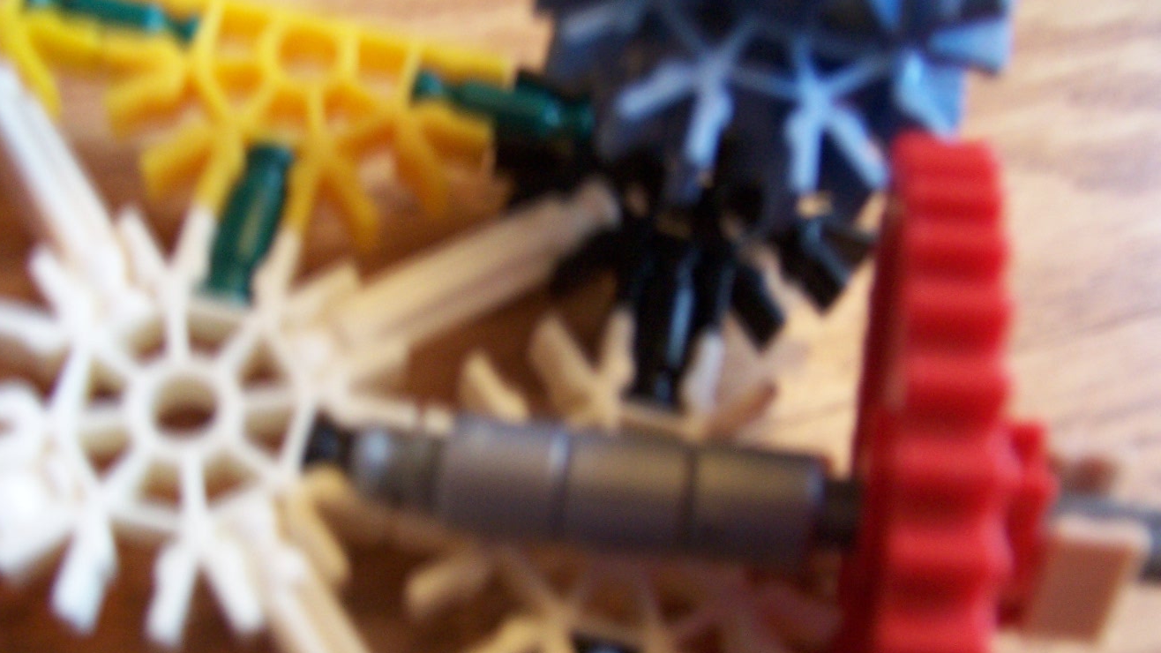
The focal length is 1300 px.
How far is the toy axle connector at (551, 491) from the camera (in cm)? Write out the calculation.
Edges: (306, 459), (858, 516)
Real size ≈ 4.5 cm
Size in pixels = sqrt((858 - 306)^2 + (516 - 459)^2) = 555 px
Depth = focal length * real size / size in pixels = 1300 * 4.5 / 555 = 10.5 cm
